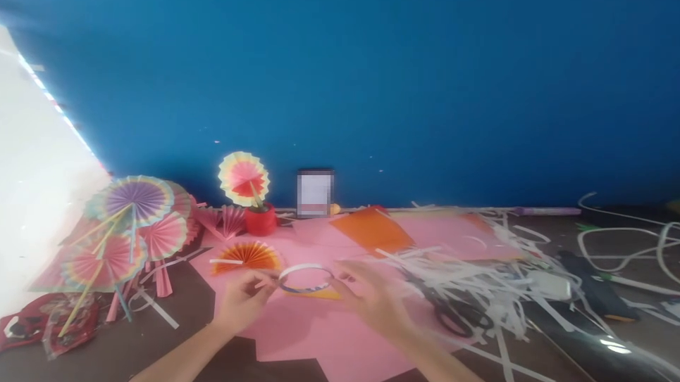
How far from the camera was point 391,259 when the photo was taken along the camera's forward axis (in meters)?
0.474

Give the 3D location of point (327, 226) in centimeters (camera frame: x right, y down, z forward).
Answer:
(-2.7, 10.6, 53.2)

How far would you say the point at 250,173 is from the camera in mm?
423

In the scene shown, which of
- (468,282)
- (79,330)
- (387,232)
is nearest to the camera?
(79,330)

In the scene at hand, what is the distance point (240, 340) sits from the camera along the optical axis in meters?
0.265

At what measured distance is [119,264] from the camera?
276mm

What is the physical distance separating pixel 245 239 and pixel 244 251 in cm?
4.9

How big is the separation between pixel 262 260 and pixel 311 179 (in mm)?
251

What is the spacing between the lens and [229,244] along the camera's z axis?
41.8 cm

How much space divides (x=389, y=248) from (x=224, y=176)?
1.217 feet

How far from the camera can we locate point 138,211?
1.051 feet

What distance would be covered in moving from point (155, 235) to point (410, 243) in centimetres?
51.0

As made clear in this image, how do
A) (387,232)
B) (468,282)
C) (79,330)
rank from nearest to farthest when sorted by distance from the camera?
(79,330), (468,282), (387,232)

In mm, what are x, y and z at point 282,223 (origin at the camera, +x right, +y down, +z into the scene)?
(-130, 102, 526)

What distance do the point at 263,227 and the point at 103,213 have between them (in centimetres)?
31.4

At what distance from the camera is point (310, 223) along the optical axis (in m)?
0.535

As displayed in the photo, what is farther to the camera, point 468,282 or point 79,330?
point 468,282

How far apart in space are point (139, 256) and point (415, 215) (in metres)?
0.598

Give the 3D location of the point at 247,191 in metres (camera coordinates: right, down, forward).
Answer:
(-0.172, -0.002, 0.410)

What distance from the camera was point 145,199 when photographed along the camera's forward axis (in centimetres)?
33.5

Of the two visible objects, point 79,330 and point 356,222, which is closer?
point 79,330

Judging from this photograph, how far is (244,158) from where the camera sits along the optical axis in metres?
0.410

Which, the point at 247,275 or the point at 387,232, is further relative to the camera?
the point at 387,232
